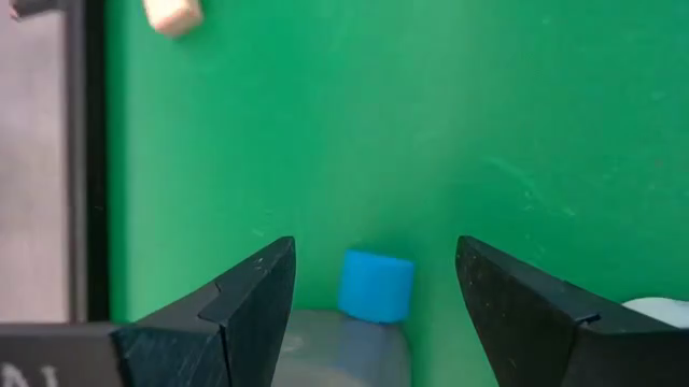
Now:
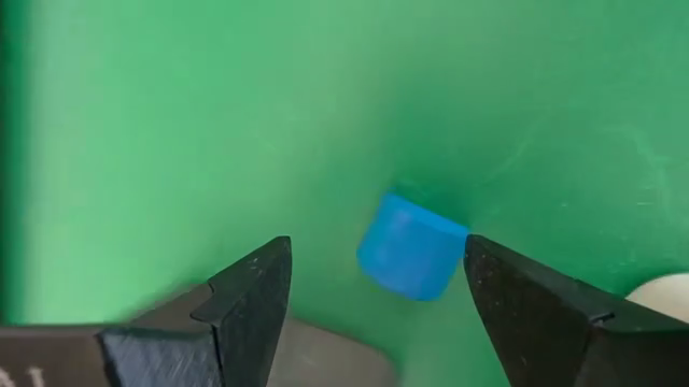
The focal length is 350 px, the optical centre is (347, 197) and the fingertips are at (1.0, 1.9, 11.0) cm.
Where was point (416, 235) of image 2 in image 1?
[381, 274]
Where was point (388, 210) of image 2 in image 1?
[351, 263]
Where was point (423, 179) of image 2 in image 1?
[376, 237]
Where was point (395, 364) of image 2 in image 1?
out of view
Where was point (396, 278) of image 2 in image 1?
[369, 306]
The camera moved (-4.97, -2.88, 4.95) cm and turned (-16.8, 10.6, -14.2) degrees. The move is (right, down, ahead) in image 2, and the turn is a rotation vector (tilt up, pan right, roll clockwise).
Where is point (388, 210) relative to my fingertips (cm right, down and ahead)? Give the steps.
Match in image 1: (351, 263)
Lens distortion: small
Corrected for the turn = (351, 263) rotated by (16.8, -10.6, 14.2) degrees = (282, 151)
Parallax in x = 282 - 388 = -106 px
Pixels from centre = 282 - 347 = -65 px
Depth = (focal length × move right - pixels from centre × move ahead) / parallax = (350 × (-4.97) - (-65) × 4.95) / (-106) = (-1739.5 - (-321.75)) / (-106) = -1417.75 / (-106) = 13.4 cm
Right of the camera = (x - centre x) × depth / focal length = (388 - 347) × 13.4 / 350 = 1.6 cm
Down from the camera = (y - centre y) × depth / focal length = (210 - 197) × 13.4 / 350 = 0.5 cm
Offset = (right, down, depth) - fingertips = (1.6, 0.5, 13.4) - (1.0, 1.9, 11.0) = (0.6, -1.4, 2.4) cm
Between the fingers? no
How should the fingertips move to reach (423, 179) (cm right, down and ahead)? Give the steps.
Match in image 1: (376, 237)
Lens distortion: small
Corrected for the turn = (376, 237) rotated by (16.8, -10.6, 14.2) degrees = (313, 132)
Parallax in x = 313 - 423 = -110 px
Pixels from centre = 313 - 347 = -34 px
Depth = (focal length × move right - pixels from centre × move ahead) / parallax = (350 × (-4.97) - (-34) × 4.95) / (-110) = (-1739.5 - (-168.3)) / (-110) = -1571.2 / (-110) = 14.3 cm
Right of the camera = (x - centre x) × depth / focal length = (423 - 347) × 14.3 / 350 = 3.1 cm
Down from the camera = (y - centre y) × depth / focal length = (179 - 197) × 14.3 / 350 = -0.7 cm
Offset = (right, down, depth) - fingertips = (3.1, -0.7, 14.3) - (1.0, 1.9, 11.0) = (2.1, -2.6, 3.3) cm
Between the fingers? no
